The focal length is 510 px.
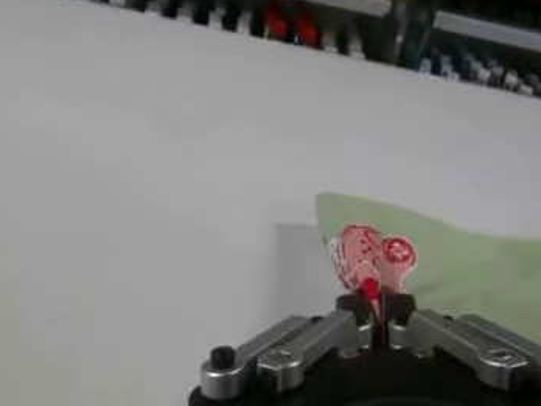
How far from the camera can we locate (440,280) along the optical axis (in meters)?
0.285

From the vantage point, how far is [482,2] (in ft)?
3.966

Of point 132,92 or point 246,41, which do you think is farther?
point 246,41

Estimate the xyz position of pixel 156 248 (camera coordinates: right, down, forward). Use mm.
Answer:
(-56, 22, 270)

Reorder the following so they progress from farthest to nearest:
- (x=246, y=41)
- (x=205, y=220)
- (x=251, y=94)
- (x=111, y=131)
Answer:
(x=246, y=41)
(x=251, y=94)
(x=111, y=131)
(x=205, y=220)

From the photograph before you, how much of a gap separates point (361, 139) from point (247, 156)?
101 millimetres

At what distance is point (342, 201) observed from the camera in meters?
0.329

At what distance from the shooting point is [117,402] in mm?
202

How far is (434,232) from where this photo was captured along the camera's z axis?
1.052 feet

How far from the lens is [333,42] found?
1328 millimetres

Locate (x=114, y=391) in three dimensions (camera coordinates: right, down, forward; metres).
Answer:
(-0.057, 0.070, 0.205)

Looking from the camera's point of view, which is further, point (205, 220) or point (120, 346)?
point (205, 220)

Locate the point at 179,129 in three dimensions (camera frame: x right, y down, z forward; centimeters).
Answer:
(-6.2, -5.2, 37.0)

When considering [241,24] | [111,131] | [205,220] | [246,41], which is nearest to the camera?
[205,220]

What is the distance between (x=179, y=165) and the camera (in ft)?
1.097

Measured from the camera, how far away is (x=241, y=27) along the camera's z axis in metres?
1.278

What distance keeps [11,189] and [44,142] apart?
0.049 meters

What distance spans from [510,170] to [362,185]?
0.501 ft

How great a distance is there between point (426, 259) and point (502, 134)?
235mm

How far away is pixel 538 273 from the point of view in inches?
11.88

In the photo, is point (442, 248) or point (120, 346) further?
point (442, 248)

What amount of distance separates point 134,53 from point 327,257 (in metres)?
0.280

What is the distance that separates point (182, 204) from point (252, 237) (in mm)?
46
